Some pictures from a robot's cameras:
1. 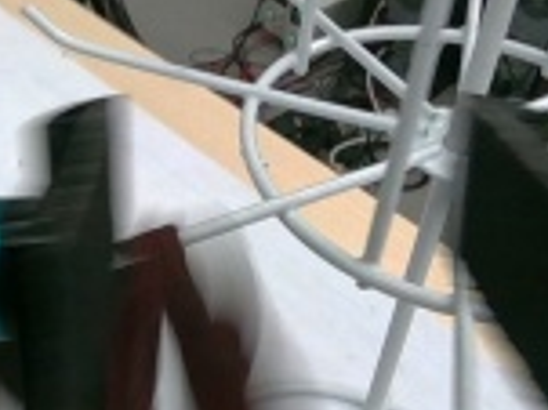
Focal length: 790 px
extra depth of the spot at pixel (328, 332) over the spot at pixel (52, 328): 32.8 cm.
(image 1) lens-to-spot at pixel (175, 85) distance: 56.0 cm.
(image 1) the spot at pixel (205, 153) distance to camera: 48.9 cm.
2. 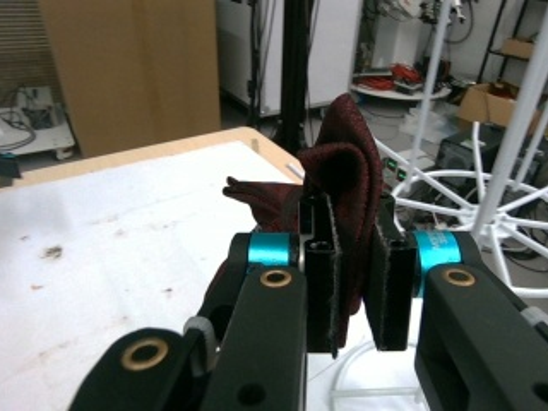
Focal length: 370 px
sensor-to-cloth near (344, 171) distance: 10.1 cm.
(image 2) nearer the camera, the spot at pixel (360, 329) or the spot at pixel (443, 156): The spot at pixel (360, 329).
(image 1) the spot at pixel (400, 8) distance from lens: 166.4 cm.
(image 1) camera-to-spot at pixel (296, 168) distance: 51.3 cm.
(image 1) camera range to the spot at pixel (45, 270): 7.1 cm.
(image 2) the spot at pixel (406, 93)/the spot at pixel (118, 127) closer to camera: The spot at pixel (118, 127).
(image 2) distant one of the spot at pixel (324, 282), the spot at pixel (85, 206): The spot at pixel (85, 206).
